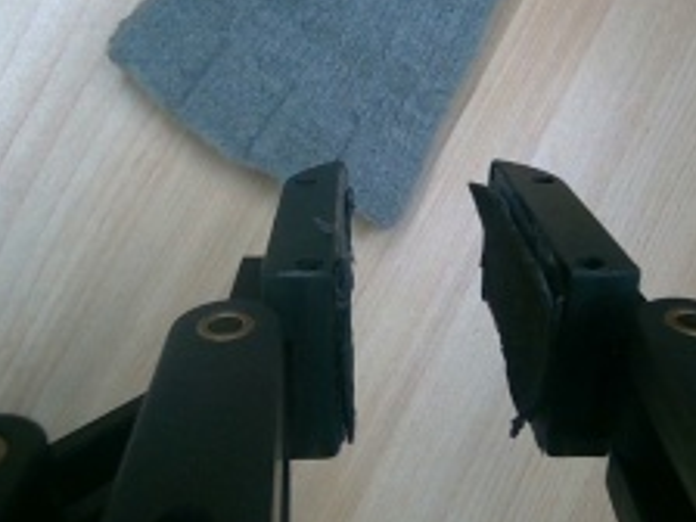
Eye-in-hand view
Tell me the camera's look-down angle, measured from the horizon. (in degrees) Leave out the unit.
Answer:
80
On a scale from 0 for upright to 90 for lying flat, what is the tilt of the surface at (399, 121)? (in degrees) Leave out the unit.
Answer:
89
